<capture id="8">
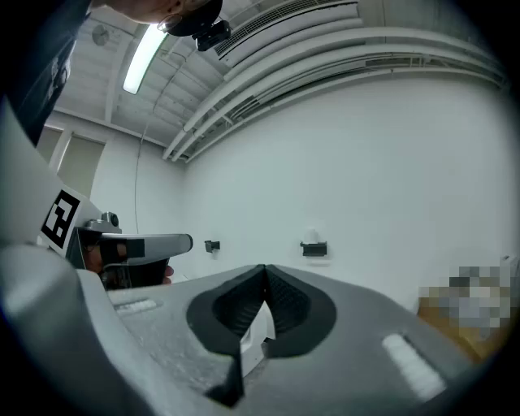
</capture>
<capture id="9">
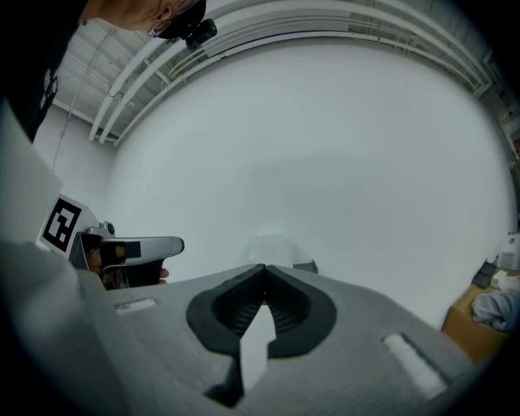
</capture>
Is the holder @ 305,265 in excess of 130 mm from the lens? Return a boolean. True
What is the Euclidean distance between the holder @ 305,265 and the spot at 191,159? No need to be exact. 636 mm.
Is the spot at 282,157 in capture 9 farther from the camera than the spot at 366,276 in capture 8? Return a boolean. False
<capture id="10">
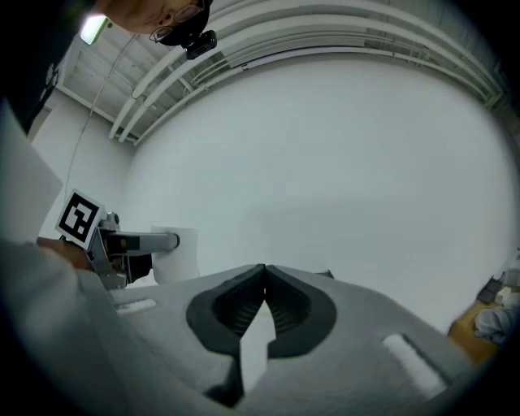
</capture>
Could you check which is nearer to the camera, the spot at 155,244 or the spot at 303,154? The spot at 155,244.
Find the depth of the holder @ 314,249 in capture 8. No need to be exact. 789 mm.
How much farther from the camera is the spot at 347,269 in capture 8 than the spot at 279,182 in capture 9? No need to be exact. 290 mm.
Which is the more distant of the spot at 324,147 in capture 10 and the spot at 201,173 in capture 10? The spot at 201,173 in capture 10.
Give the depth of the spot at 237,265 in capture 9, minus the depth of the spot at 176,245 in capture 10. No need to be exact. 215 mm.
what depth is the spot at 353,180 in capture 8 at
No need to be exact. 745 mm.
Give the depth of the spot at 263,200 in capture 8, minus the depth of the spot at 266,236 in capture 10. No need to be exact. 697 mm.
